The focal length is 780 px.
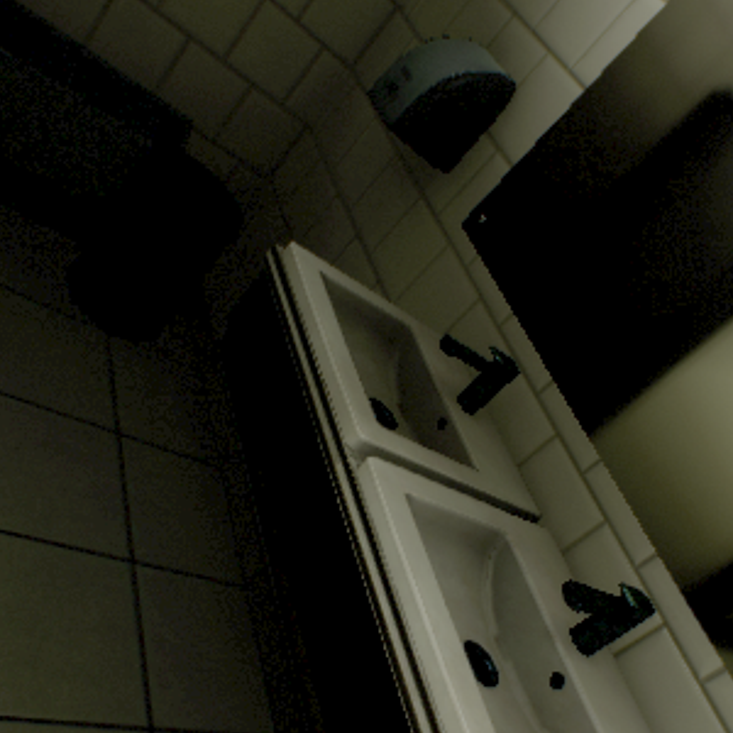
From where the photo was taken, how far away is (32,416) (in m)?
2.29

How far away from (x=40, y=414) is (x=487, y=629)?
60.3 inches

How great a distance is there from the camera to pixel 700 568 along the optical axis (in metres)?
1.39

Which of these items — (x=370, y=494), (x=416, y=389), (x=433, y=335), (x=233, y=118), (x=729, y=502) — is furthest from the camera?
(x=233, y=118)

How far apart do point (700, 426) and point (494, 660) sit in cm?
61

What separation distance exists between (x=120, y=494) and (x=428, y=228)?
119cm

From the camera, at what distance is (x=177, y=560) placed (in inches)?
88.2

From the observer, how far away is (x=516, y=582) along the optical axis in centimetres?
141

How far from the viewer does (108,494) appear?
226 cm

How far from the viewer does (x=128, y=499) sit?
2.29 m

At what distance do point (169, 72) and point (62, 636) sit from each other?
1923 mm

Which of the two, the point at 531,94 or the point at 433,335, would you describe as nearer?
the point at 433,335

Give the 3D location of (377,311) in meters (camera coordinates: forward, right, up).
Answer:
(1.87, 0.03, 0.11)

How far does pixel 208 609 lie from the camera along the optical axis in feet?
7.15

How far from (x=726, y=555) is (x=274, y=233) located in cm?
213

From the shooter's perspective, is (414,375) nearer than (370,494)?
No

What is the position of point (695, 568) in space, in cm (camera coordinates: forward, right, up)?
(139, 61, -38)

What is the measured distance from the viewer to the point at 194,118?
2.99 meters

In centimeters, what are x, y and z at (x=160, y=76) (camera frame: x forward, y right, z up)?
(287, -69, 93)

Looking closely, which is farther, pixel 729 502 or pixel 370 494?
pixel 729 502

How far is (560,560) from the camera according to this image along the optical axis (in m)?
1.56

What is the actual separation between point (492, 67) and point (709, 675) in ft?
5.56

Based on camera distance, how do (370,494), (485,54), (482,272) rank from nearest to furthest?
(370,494)
(482,272)
(485,54)
